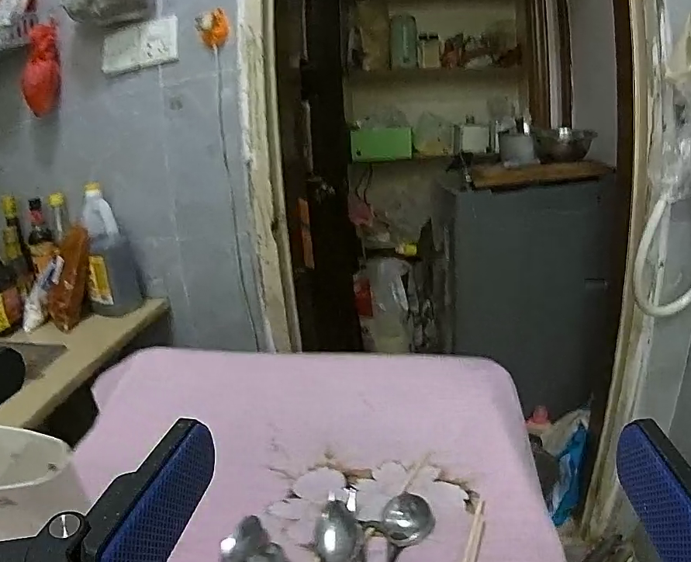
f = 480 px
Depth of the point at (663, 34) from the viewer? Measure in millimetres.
Approximately 621 millimetres.
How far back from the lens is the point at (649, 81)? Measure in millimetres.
I'd estimate 672 millimetres.
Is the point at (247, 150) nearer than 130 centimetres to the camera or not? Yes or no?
yes
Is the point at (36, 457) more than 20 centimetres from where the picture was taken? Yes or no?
yes
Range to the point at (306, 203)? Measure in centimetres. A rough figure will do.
Close to 163 centimetres.
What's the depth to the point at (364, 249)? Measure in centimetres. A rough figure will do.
The depth is 212 centimetres.
